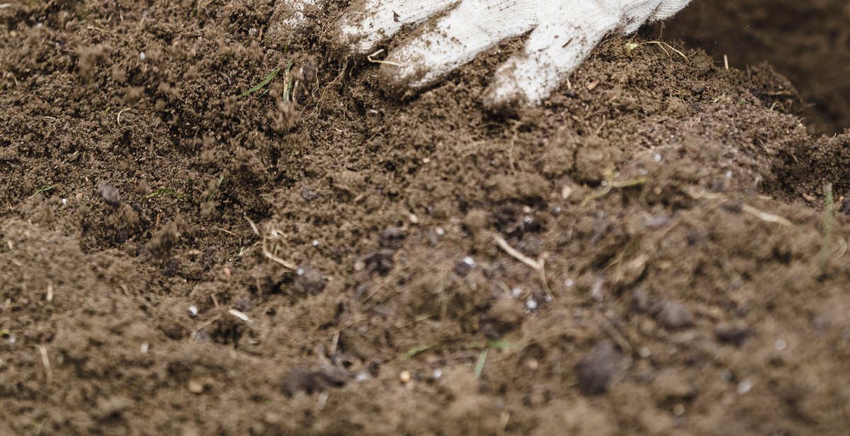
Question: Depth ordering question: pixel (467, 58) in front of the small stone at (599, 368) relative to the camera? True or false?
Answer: false

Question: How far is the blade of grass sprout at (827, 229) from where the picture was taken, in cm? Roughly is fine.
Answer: 19cm

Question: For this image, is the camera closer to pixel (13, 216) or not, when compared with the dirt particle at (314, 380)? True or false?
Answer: false

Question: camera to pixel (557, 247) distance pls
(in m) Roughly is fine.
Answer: 0.20m

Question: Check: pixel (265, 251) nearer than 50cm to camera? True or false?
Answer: true

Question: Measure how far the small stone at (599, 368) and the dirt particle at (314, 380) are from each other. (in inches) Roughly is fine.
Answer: 3in

